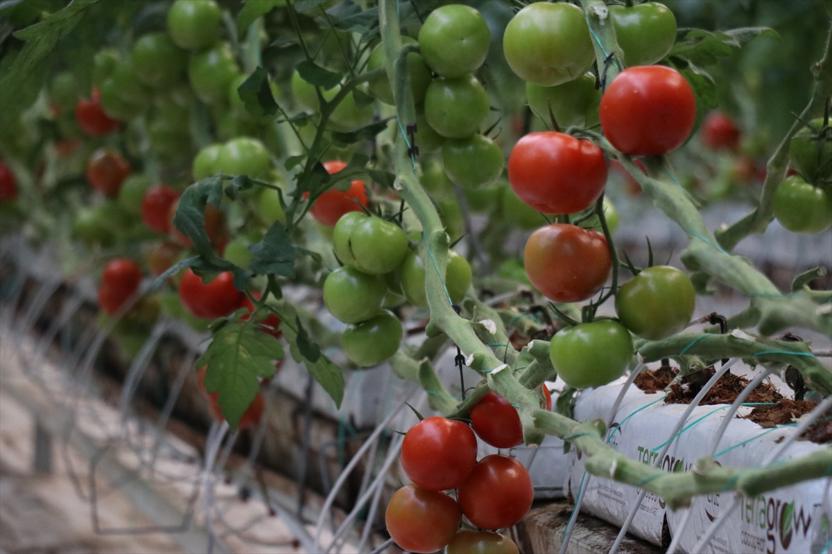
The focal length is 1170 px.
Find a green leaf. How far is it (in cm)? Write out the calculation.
Position in the image: (238, 365)
Endpoints: (225, 419), (251, 321)
Apparent size = √((251 − 225)² + (419 − 321)²) = 101 px
Physical size ≈ 9.5 cm
Depth = focal length × physical size ÷ apparent size = 1170 × 9.5 ÷ 101 = 110.0 cm
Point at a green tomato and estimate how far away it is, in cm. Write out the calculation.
Position in the image: (591, 353)
Endpoints: (552, 362), (631, 344)
Apparent size = √((631 − 552)² + (362 − 344)²) = 81 px
Physical size ≈ 5.7 cm
Depth = focal length × physical size ÷ apparent size = 1170 × 5.7 ÷ 81 = 82.3 cm
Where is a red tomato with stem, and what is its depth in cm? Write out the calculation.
Position in the image: (557, 172)
Endpoints: (508, 163), (606, 181)
Apparent size = √((606 − 508)² + (181 − 163)²) = 100 px
Physical size ≈ 6.9 cm
Depth = focal length × physical size ÷ apparent size = 1170 × 6.9 ÷ 100 = 80.7 cm
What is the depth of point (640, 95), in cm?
77.8
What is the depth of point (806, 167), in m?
0.982
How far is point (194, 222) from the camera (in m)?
1.098
